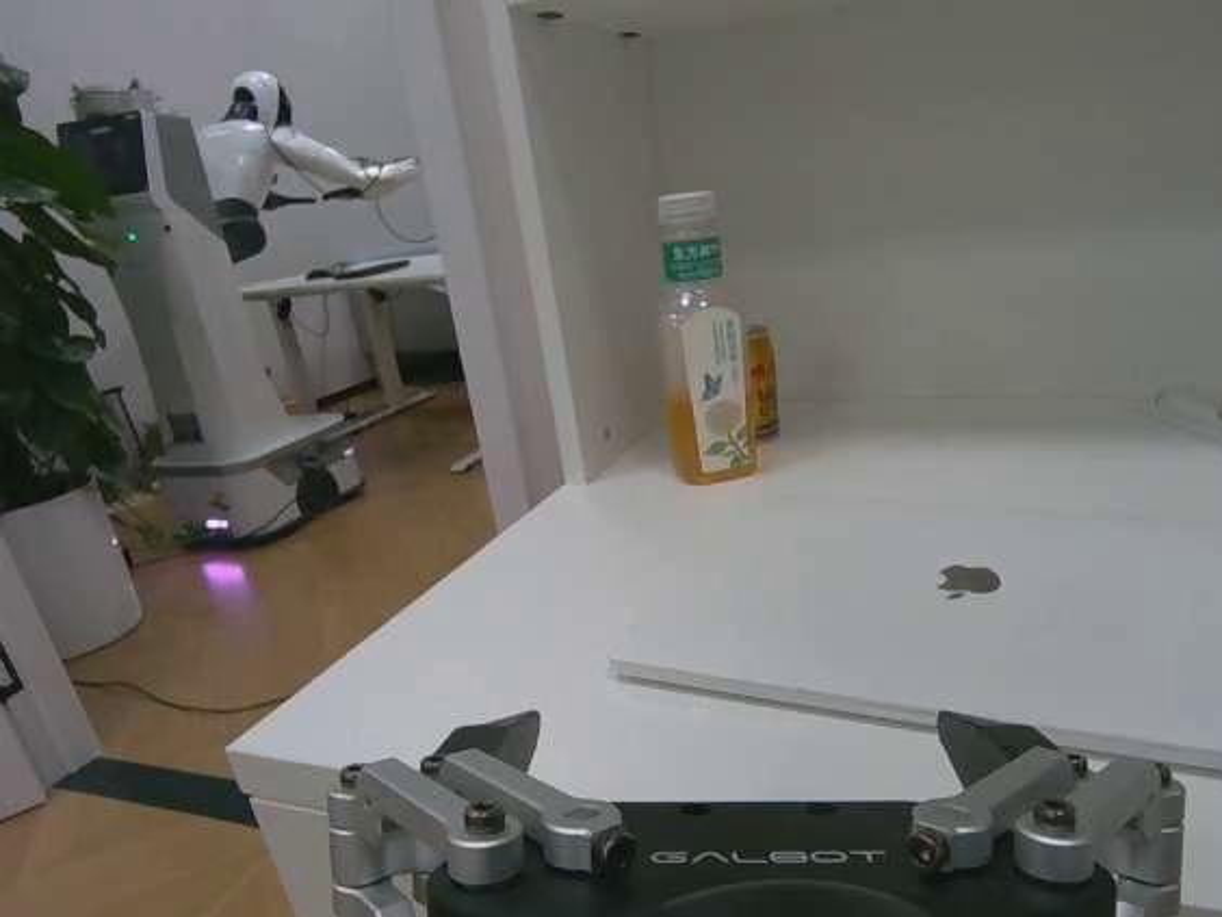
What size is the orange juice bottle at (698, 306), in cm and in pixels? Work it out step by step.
True span ≈ 20.2 cm
Edges: (687, 193), (716, 482)
Span in pixels = √((716 − 687)² + (482 − 193)²) = 290 px
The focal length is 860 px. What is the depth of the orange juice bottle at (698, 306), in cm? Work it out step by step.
Distance = focal length × true span ÷ span in pixels = 860 × 20.2 ÷ 290 = 59.9 cm
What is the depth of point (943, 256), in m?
0.739
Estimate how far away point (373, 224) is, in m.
4.286
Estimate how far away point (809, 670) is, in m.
0.371
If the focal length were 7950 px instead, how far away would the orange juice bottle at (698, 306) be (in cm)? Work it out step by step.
Distance = focal length × true span ÷ span in pixels = 7950 × 20.2 ÷ 290 = 553.8 cm
